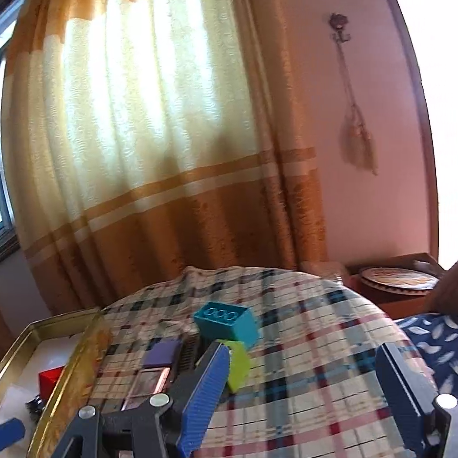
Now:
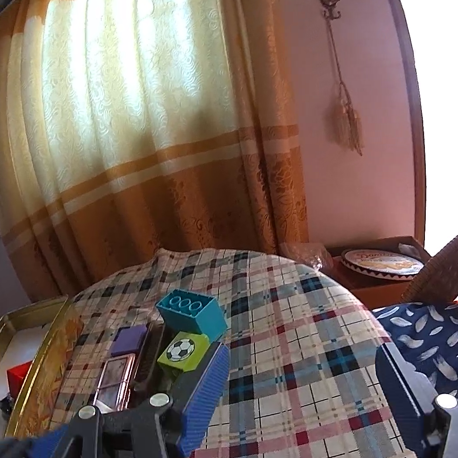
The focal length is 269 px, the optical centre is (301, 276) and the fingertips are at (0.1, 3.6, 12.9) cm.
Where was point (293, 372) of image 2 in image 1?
[323, 373]
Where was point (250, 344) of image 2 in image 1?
[282, 350]
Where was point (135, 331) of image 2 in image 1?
[168, 342]
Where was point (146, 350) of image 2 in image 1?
[181, 358]
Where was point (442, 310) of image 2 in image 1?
[456, 318]
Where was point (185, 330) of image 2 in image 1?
[222, 337]
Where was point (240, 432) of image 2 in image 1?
[277, 427]
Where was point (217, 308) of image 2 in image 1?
[251, 318]
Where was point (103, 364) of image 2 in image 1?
[137, 371]
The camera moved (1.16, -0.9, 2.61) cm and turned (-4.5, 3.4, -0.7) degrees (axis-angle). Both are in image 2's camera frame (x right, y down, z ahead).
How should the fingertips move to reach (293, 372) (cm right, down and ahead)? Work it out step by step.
In image 1: (323, 373)
Lens distortion: small
Corrected for the turn = (323, 373) rotated by (4.5, -3.4, 0.7) degrees = (306, 350)
Shift in y = 350 − 372 = -22 px
Pixels from centre = 350 − 276 = 74 px
Depth = (focal length × move down − pixels from centre × move ahead) ÷ shift = (269 × (-0.9) − 74 × 2.61) ÷ (-22) = (-242.1 − 193.14) ÷ (-22) = -435.24 ÷ (-22) = 19.8 cm
Right of the camera ≈ -0.6 cm
Down from the camera ≈ 7.4 cm
Offset = (right, down, depth) − fingertips = (-0.6, 7.4, 19.8) − (0.1, 3.6, 12.9) = (-0.7, 3.8, 6.9) cm
Between the fingers? no
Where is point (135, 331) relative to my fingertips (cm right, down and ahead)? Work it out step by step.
In image 1: (168, 342)
Lens distortion: too large to triangulate
Depth by eye ≈ 24.6 cm
Right of the camera ≈ -18.0 cm
Down from the camera ≈ 6.0 cm
Offset = (right, down, depth) − fingertips = (-18.0, 6.0, 24.6) − (0.1, 3.6, 12.9) = (-18.1, 2.4, 11.7) cm
Between the fingers? no
